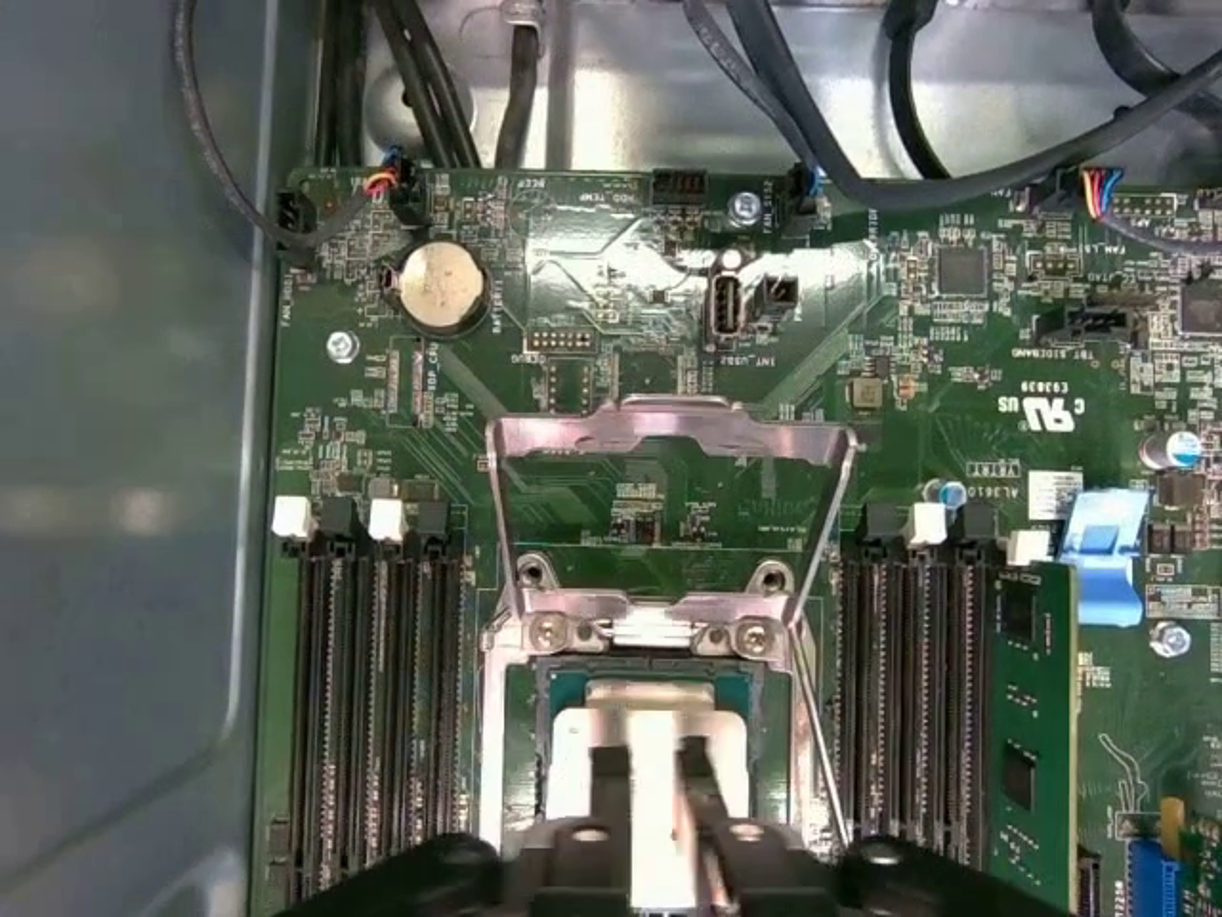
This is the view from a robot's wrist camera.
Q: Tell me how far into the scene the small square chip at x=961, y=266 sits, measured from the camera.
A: 18 cm
